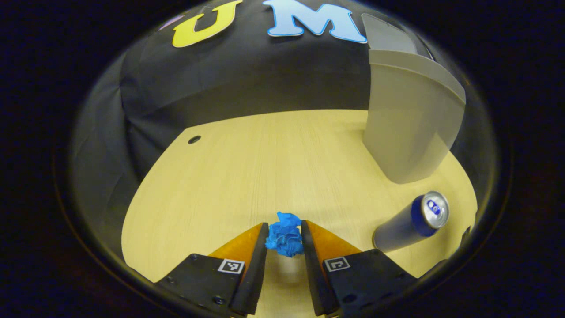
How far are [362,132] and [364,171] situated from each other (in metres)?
0.21

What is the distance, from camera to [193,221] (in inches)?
8.67

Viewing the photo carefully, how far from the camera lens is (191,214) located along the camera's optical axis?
232mm

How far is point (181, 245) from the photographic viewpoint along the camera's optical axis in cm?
17.4

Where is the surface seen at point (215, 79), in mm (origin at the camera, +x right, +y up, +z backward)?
(-266, 379, -422)

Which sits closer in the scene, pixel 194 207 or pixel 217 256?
pixel 217 256

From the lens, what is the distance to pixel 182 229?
0.20 meters

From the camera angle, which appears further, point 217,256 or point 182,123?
point 182,123

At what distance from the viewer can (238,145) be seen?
40.5cm

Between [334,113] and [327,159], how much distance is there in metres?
0.33

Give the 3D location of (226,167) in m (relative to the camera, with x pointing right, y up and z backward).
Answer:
(-0.141, -0.009, -0.337)

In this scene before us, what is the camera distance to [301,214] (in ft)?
0.74

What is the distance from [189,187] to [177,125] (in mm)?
501

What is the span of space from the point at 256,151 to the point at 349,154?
9.79 inches

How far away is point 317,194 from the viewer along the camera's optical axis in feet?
0.84

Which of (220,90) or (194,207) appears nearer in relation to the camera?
(194,207)

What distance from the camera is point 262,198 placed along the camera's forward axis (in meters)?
0.26

